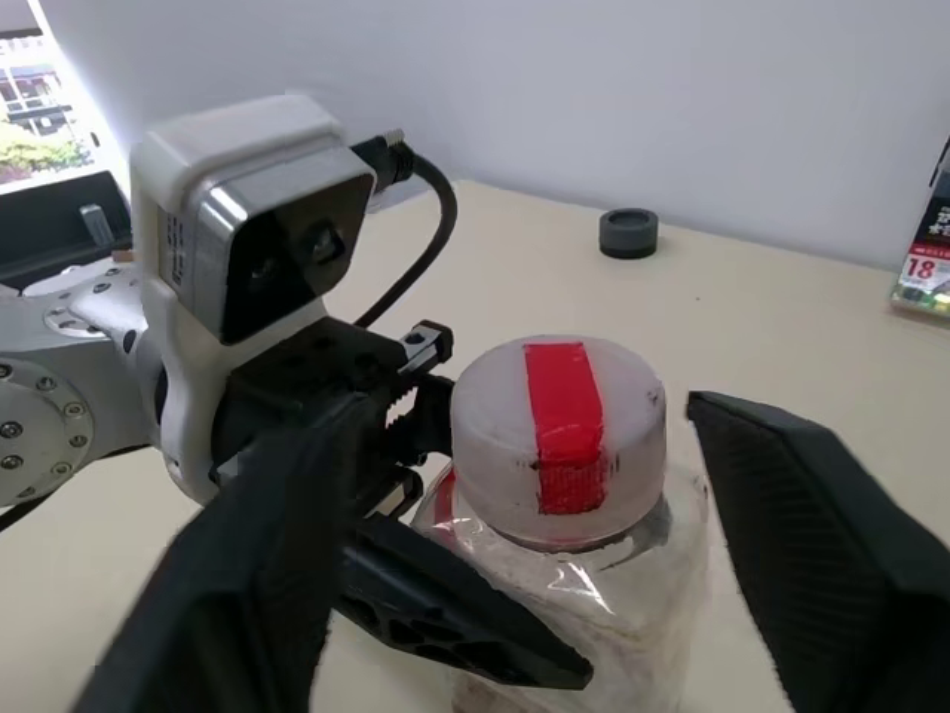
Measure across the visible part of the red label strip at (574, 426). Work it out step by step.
Actual size ≈ 1.1 cm
Edges: (536, 430), (603, 424)
Size in pixels = √((603 − 536)² + (430 − 424)²) = 67 px
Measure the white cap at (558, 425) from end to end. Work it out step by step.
Actual size ≈ 4.2 cm
Edges: (558, 336), (558, 548)
Size in pixels = 548 − 336 = 212 px
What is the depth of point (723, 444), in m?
0.090
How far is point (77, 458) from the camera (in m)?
0.197
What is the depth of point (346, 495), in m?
0.091
